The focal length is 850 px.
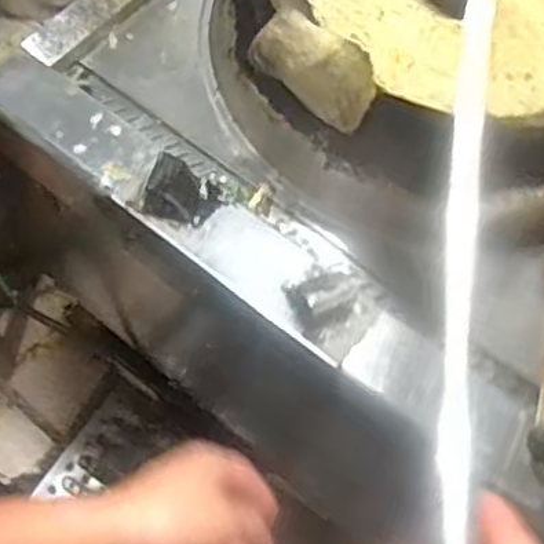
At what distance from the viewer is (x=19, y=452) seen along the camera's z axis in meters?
1.49

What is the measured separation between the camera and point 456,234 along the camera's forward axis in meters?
0.44

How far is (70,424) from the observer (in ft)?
4.94

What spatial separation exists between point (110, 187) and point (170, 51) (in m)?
0.23

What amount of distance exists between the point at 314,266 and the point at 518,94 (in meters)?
0.28

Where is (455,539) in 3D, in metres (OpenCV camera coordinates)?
(0.076, 0.112, 0.383)

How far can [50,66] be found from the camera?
35.65 inches

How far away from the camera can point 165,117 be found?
94.2cm

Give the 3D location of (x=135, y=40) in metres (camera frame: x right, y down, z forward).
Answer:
(-0.163, -0.276, 0.980)

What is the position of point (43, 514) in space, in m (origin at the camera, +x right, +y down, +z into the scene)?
(-0.124, 0.129, 0.459)

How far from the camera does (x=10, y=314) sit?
5.222 ft

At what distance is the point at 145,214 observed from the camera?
2.712 ft

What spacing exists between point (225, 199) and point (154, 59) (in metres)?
0.23

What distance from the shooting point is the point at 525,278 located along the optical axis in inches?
35.76

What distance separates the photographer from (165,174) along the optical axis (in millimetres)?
804
